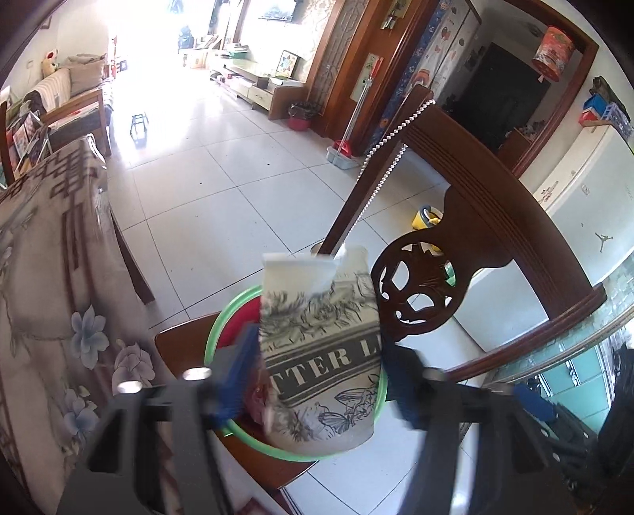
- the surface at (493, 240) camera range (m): 0.27
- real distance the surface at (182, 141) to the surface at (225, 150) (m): 0.41
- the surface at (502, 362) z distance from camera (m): 0.26
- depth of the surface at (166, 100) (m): 1.93
